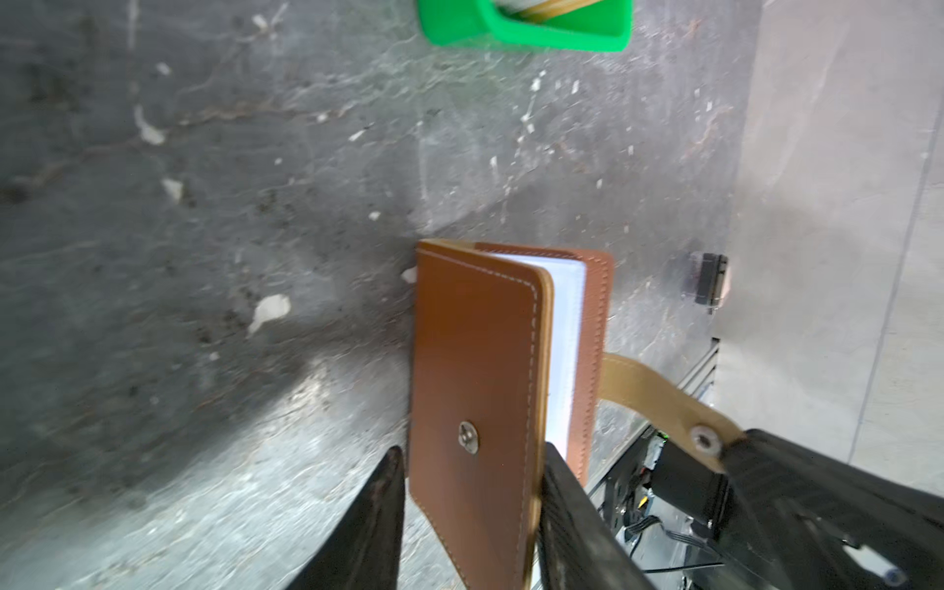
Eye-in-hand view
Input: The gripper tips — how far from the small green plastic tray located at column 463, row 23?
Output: 128mm in a straight line.
